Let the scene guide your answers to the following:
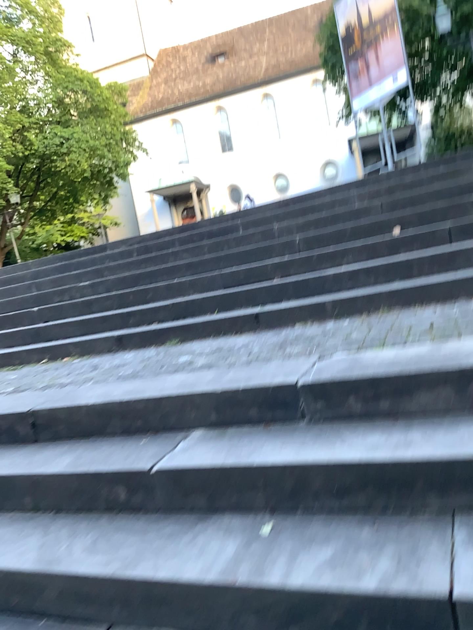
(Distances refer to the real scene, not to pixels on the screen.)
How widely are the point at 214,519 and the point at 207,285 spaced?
2.87 m

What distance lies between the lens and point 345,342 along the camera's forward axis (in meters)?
2.63

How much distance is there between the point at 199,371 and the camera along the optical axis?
246cm

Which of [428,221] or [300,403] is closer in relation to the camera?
[300,403]

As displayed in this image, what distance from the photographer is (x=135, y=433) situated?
6.74 feet

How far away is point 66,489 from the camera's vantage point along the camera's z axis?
1.78 meters

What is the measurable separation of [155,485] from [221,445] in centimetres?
27

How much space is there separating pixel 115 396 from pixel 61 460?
0.36 meters

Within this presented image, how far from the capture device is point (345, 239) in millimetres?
4180

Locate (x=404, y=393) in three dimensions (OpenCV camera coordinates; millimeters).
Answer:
(522, 265, 1629)

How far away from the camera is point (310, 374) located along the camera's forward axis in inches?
73.7

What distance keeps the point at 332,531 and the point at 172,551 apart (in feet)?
1.44

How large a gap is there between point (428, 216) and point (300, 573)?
3.34m

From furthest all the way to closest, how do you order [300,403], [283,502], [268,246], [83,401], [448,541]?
[268,246] > [83,401] > [300,403] > [283,502] > [448,541]

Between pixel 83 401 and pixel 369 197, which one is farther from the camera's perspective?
pixel 369 197

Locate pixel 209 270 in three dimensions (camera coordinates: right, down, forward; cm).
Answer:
(-22, -32, 453)

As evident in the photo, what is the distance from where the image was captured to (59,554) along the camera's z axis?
1554mm

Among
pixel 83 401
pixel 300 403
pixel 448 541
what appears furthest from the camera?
pixel 83 401

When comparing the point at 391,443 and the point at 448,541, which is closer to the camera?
the point at 448,541

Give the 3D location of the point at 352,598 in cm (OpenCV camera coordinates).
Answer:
(25, 62, 112)

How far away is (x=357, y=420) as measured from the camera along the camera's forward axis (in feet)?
5.56

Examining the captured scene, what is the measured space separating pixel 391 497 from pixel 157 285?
3.54m

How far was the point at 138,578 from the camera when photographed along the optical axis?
132cm
